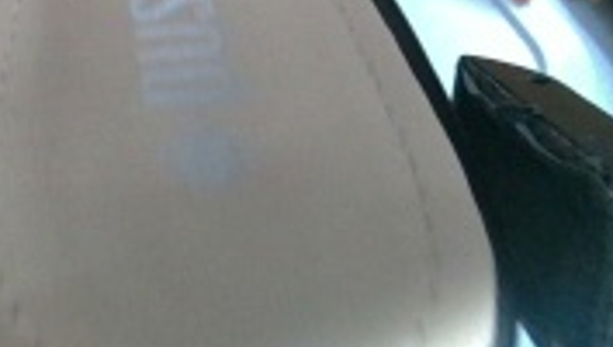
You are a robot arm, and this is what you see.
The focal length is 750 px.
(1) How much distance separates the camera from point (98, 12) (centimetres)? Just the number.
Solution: 8.9
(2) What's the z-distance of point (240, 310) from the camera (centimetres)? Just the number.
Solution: 6.4
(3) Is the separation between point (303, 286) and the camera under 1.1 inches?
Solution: No.
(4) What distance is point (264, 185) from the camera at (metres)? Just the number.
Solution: 0.072
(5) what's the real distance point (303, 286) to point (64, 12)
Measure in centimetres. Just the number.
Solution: 4.7
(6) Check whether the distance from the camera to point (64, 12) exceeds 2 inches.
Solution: Yes.
